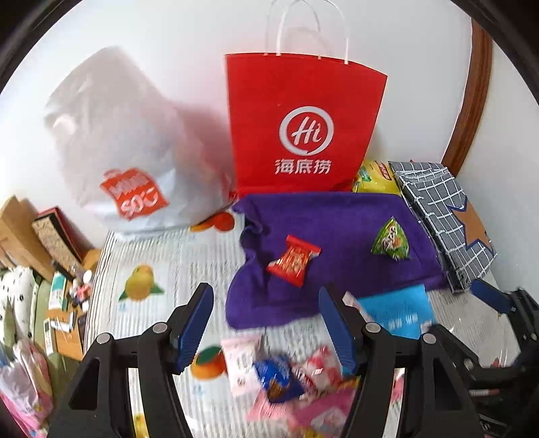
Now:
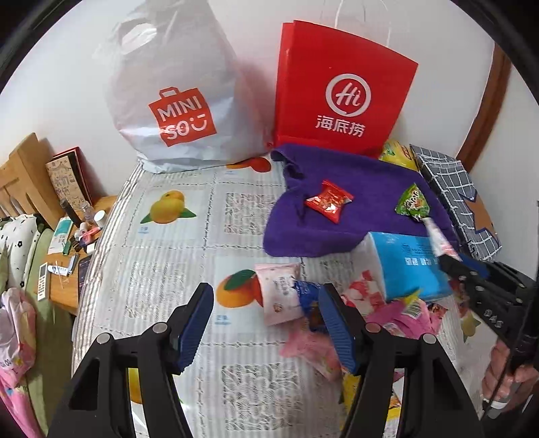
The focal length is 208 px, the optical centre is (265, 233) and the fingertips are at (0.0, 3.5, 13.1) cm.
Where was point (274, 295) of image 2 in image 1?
[237, 371]
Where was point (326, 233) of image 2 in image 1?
[290, 299]
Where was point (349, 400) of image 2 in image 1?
out of view
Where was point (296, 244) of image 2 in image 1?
[260, 315]
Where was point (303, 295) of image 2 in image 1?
[261, 372]
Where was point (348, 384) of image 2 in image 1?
out of view
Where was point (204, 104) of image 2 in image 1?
[149, 179]
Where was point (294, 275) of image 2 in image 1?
[254, 351]
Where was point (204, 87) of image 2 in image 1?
[143, 165]
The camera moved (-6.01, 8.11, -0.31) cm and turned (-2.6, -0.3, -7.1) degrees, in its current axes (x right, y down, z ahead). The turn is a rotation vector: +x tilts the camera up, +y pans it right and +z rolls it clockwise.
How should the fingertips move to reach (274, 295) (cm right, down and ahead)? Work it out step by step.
Match in image 1: (237, 371)
Lens distortion: too large to triangulate
Depth: about 21.1 cm
Right of the camera: about 0.9 cm
Down from the camera: about 6.5 cm
From the fingertips = (right, down, depth) - fingertips = (0.9, 6.5, 21.1) - (0.0, 3.5, 13.1) = (0.9, 3.0, 8.0) cm
Is that point where the fingertips would close? no
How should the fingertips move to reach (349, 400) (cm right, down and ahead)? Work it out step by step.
Match in image 1: out of view, so can't triangulate
Depth: about 13.6 cm
Right of the camera: about 7.9 cm
Down from the camera: about 15.7 cm
From the fingertips = (right, down, depth) - fingertips = (7.9, 15.7, 13.6) - (0.0, 3.5, 13.1) = (7.9, 12.2, 0.5) cm
Is that point where the fingertips would close? no
